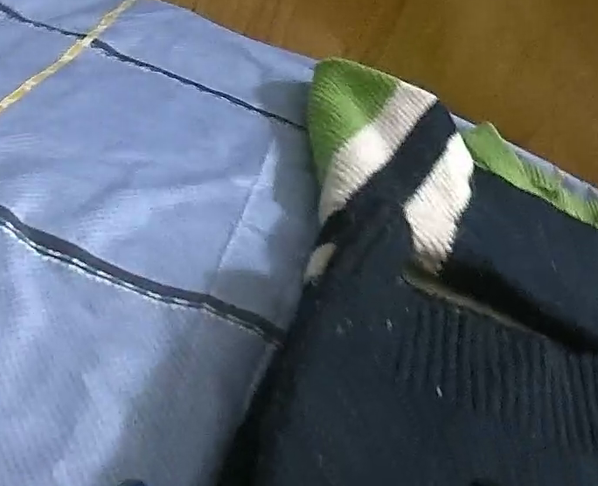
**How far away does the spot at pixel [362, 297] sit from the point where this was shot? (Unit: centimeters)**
21.4 cm

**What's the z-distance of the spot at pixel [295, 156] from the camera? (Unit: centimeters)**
31.2 cm

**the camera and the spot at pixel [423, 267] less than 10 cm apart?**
Nope

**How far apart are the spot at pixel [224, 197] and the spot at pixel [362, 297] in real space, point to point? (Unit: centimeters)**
8.1 cm

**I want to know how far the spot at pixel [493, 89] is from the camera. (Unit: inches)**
17.1 in

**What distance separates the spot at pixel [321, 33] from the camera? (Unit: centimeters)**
42.1 cm

